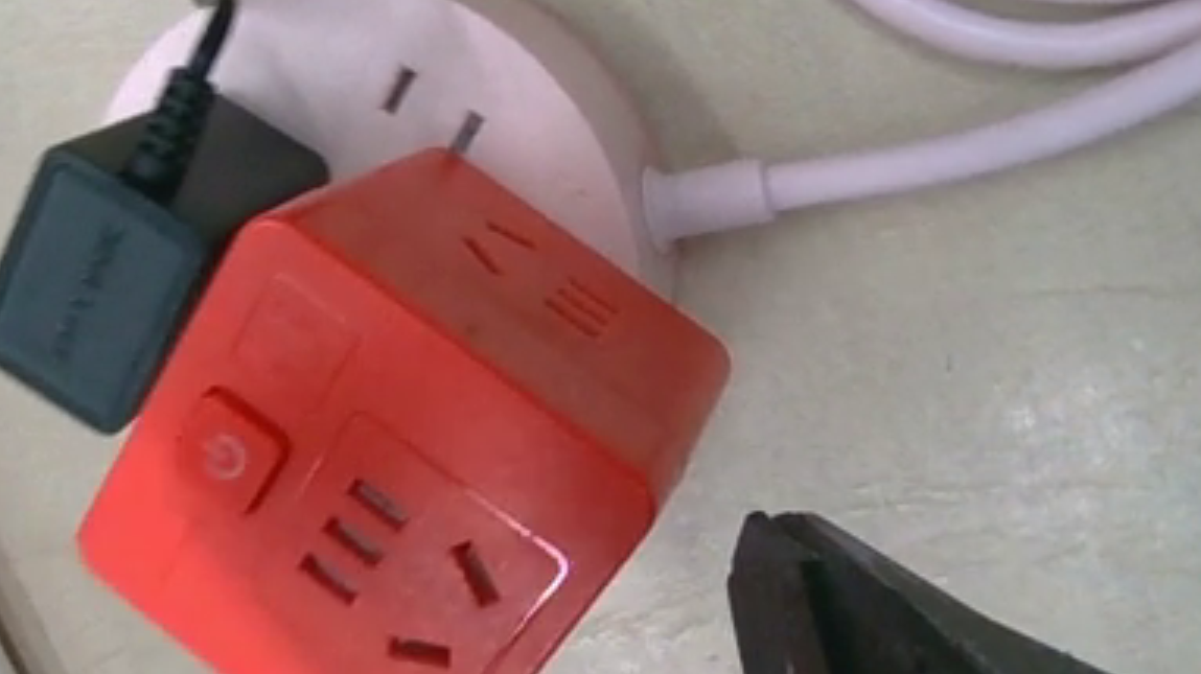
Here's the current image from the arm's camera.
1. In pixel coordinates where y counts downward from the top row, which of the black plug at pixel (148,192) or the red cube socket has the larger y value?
the red cube socket
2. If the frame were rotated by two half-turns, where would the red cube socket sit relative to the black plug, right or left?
right
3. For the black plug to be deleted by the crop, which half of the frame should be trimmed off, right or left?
left
